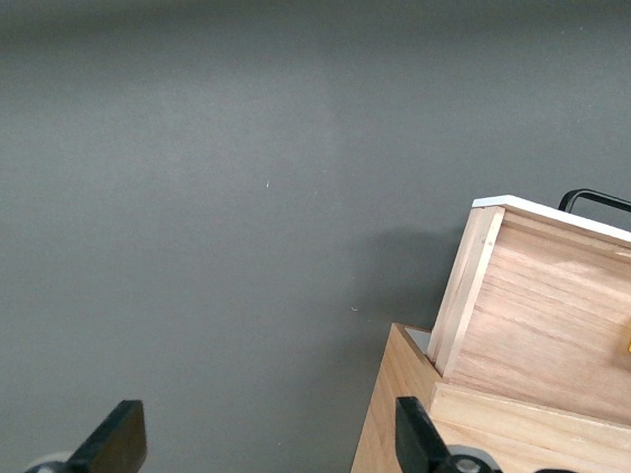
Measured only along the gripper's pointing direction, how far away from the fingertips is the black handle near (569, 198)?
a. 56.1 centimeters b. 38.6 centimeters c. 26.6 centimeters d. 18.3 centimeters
c

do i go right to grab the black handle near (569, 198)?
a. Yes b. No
a

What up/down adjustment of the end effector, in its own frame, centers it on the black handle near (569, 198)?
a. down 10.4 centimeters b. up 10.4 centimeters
b

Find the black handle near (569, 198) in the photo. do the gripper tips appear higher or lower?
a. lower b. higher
a

